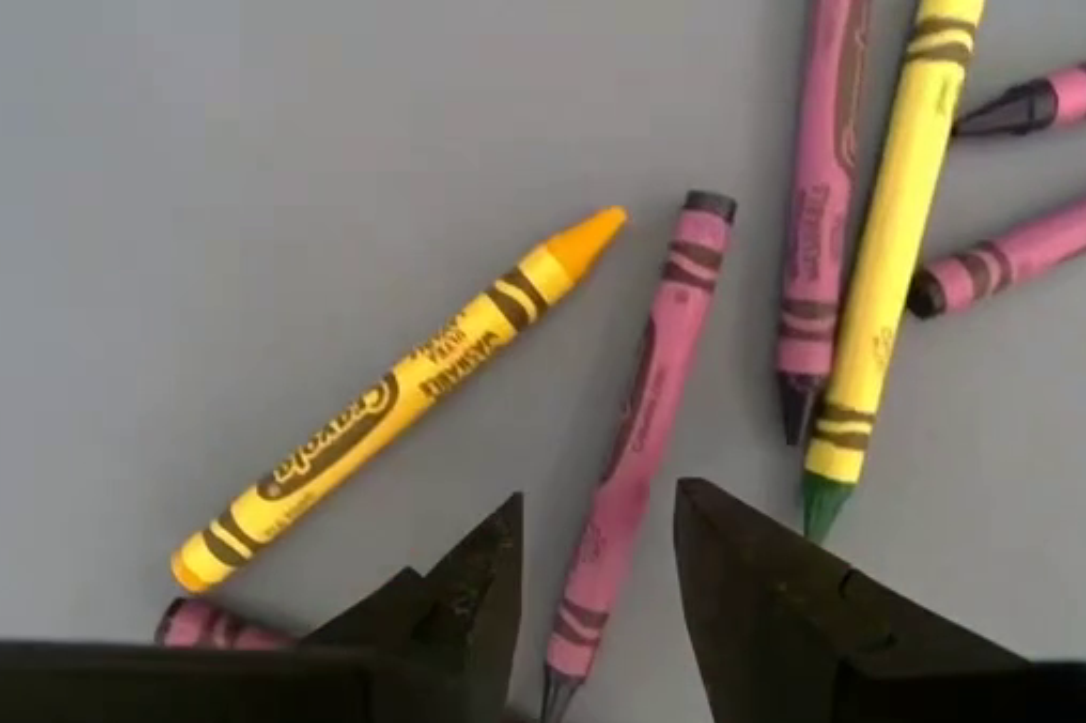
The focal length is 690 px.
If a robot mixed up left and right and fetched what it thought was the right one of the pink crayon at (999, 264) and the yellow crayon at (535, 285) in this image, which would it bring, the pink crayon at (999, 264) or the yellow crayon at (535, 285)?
the yellow crayon
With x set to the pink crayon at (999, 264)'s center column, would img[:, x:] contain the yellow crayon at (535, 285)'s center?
no
